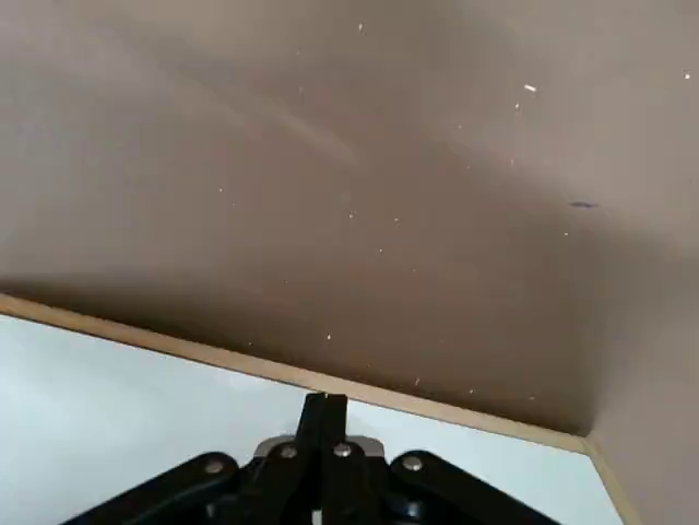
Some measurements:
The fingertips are 6.7 centimetres off the tabletop.
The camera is 18.1 centimetres above the tabletop.
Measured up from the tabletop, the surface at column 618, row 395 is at 0.0 centimetres.
